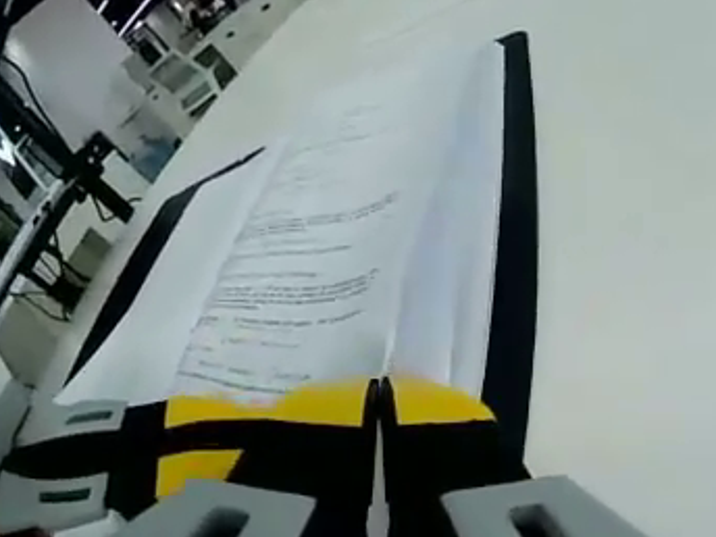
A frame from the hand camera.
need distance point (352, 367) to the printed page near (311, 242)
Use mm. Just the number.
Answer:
97
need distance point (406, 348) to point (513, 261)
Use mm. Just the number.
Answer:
52
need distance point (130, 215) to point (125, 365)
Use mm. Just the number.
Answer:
508
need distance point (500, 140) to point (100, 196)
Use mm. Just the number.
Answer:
708
